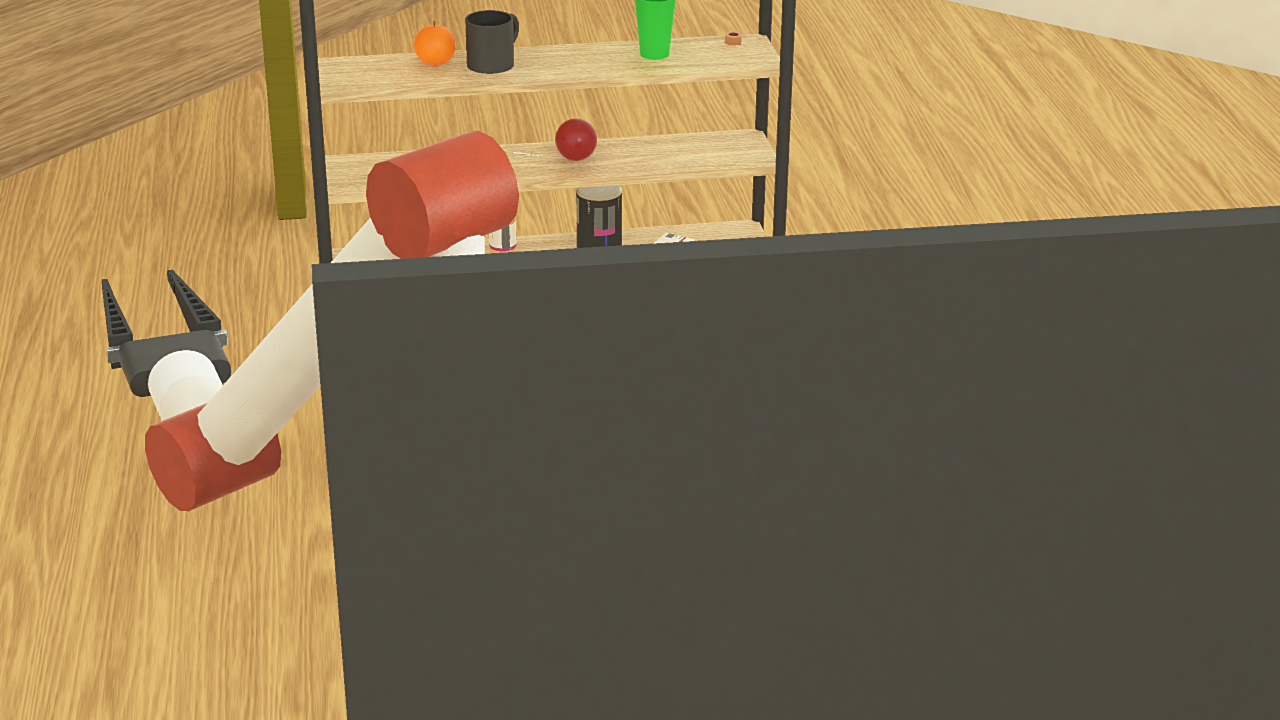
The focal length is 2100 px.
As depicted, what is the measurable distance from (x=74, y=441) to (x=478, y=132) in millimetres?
2226

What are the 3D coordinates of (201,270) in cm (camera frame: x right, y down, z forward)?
(-85.9, -17.5, 410.7)

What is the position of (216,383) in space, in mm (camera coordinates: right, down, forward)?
(-352, 20, 1744)

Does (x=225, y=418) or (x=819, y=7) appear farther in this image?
(x=819, y=7)

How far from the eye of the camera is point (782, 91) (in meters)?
3.245

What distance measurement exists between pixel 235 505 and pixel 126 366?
5.356 ft

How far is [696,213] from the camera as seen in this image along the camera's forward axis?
171.09 inches

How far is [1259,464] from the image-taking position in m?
1.163

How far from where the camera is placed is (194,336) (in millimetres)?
1822

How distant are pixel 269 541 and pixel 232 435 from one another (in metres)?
1.690

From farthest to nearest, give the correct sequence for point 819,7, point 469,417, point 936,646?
point 819,7, point 936,646, point 469,417

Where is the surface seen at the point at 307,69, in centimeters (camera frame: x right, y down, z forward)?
(-49.1, -42.9, 309.7)

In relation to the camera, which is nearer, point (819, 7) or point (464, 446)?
point (464, 446)

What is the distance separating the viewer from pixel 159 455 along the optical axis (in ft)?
5.506

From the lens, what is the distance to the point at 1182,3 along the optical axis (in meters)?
5.096

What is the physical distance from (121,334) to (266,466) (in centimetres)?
21.7

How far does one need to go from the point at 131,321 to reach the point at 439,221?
8.502 ft

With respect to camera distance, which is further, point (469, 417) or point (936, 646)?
point (936, 646)

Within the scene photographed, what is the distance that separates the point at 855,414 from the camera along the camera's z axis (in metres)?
1.107

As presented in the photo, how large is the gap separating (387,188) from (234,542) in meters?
1.914

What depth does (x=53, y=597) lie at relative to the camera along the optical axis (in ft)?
10.384

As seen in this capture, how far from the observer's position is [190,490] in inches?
65.21

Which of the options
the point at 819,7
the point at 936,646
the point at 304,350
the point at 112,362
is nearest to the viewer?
the point at 936,646
